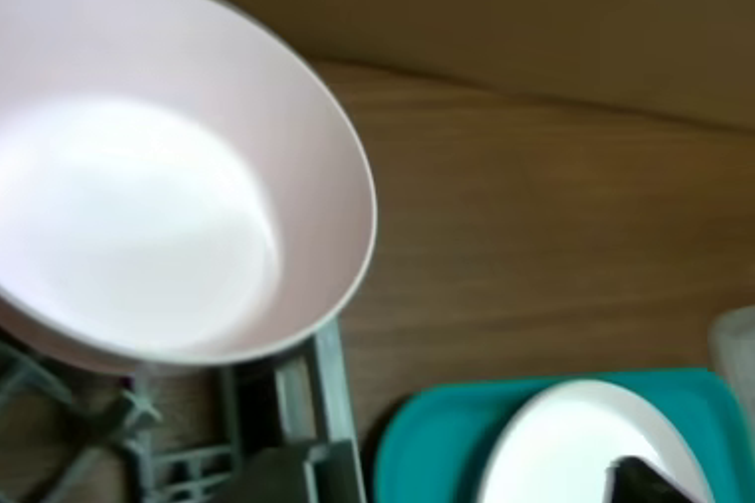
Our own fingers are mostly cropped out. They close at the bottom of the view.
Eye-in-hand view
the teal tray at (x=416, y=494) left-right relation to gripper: Left.
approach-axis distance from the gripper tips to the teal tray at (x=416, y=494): 7in.
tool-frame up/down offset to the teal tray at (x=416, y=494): Down: 7in.
